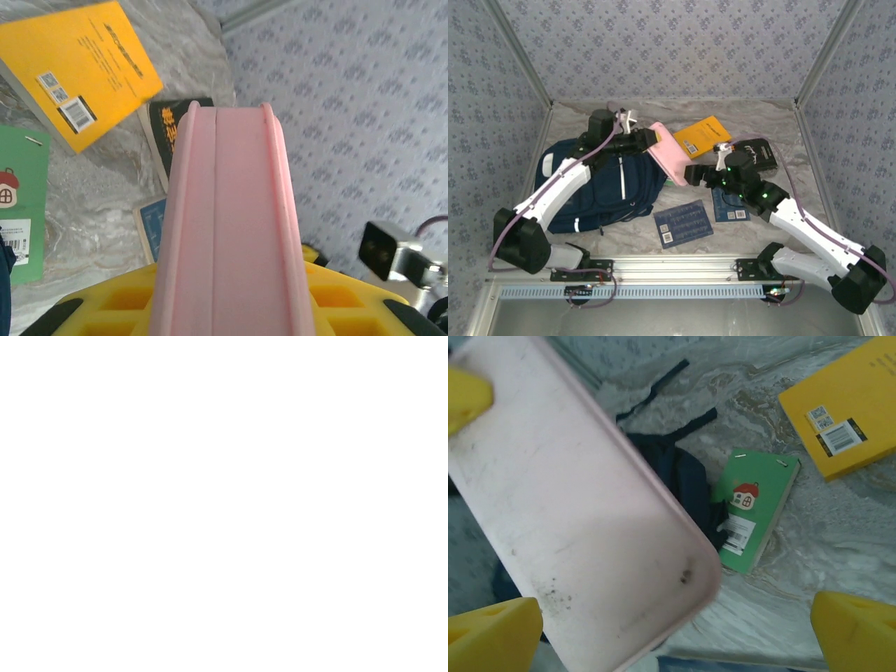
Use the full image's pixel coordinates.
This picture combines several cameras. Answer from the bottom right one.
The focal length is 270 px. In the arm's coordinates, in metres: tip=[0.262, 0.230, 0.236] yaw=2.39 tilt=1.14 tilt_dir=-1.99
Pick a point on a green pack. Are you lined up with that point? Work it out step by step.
Green pack: pixel (752, 508)
Going straight down, the gripper lands at: (821, 651)
Error right in the image ≈ -0.029 m
Error up in the image ≈ 0.150 m
Image right, in the arm's axes = (cos(yaw), sin(yaw)) = (cos(2.39), sin(2.39)) = (-0.731, 0.683)
Image up, in the arm's axes = (-sin(yaw), cos(yaw)) = (-0.683, -0.731)
Move = error right * image right + error up * image up = -0.029 * (-0.731, 0.683) + 0.150 * (-0.683, -0.731) = (-0.081, -0.129) m
New position = tip + move = (0.262, 0.230) + (-0.081, -0.129) = (0.181, 0.101) m
Distance to move = sqrt((-0.081)^2 + (-0.129)^2) = 0.152 m
Lined up (within 0.02 m)? 0.152 >= 0.02, so no
